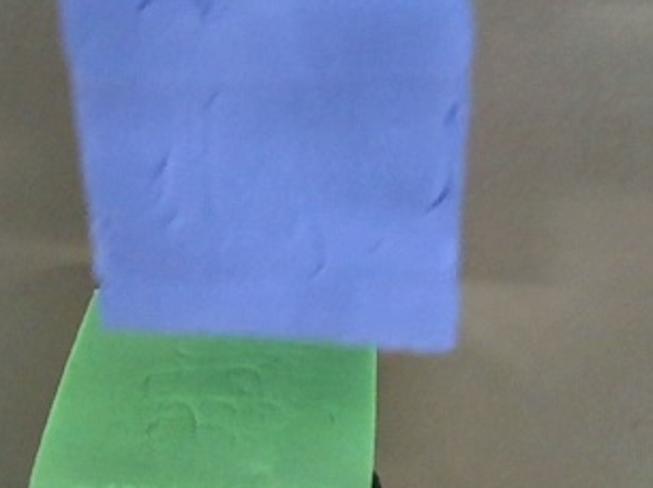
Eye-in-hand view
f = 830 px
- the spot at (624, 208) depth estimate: 18 centimeters
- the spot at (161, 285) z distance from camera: 13 centimeters
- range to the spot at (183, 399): 14 centimeters
